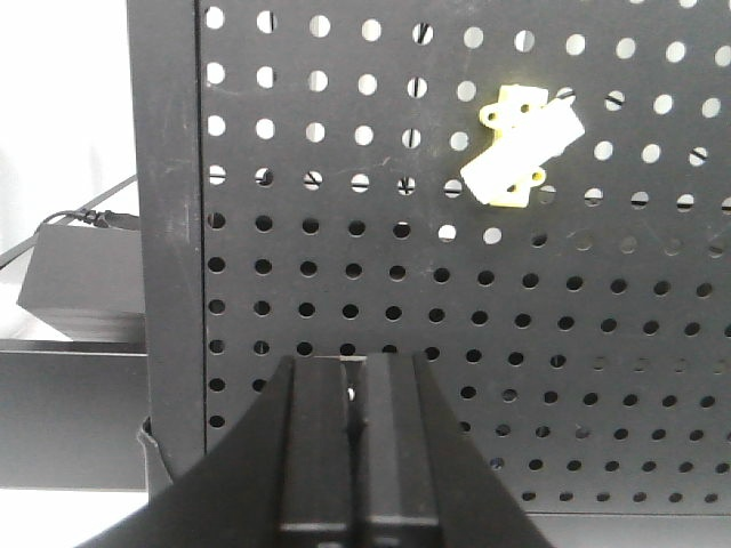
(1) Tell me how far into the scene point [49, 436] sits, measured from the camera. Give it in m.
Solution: 0.242m
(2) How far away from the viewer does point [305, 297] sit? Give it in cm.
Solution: 19.5cm
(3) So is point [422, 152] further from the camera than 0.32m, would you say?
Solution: No
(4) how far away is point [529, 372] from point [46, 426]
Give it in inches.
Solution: 7.8in
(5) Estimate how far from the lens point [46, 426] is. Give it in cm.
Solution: 23.8cm
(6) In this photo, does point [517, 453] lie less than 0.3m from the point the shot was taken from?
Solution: Yes
